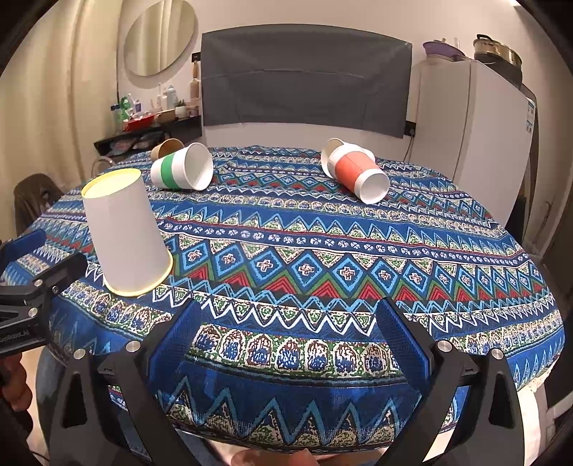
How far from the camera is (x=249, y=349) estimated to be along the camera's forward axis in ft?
0.413

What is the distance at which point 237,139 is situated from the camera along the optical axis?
1.172 m

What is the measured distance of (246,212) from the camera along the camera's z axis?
0.901 ft

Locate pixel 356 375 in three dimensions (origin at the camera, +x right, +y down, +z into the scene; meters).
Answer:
(0.043, 0.084, 0.112)

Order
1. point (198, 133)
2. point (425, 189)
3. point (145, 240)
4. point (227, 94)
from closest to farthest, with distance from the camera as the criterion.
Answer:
point (145, 240) < point (425, 189) < point (227, 94) < point (198, 133)

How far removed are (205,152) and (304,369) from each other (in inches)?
13.06

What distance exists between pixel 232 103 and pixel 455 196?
1.157 metres

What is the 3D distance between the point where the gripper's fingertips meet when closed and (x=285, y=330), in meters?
0.030

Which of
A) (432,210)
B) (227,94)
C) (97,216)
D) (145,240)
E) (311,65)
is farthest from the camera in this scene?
(227,94)

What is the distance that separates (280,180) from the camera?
0.367 m

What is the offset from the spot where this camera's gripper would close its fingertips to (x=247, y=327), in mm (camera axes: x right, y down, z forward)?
(-27, 24, 12)

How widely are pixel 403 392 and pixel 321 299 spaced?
9.6cm

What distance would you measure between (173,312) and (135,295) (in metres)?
0.044

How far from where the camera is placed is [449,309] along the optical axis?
0.151 m

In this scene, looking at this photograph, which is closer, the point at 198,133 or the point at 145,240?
the point at 145,240

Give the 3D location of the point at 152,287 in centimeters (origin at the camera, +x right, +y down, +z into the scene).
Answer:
(-11.6, 4.3, 16.3)

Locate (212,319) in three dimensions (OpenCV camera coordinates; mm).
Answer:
(-52, 58, 145)

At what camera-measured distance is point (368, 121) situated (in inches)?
40.44

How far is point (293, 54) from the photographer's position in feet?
2.804

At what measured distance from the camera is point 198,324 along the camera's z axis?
0.345 feet

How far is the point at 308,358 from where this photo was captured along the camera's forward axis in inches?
4.82

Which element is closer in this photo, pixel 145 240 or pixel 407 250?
pixel 145 240

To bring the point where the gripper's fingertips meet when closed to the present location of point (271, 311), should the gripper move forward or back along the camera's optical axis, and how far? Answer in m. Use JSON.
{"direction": "forward", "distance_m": 0.026}

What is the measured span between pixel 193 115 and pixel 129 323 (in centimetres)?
128.3

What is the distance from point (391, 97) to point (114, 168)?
1.308 metres

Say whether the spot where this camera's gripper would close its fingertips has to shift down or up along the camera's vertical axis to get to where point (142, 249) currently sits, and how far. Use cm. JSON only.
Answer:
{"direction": "up", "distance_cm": 2.8}
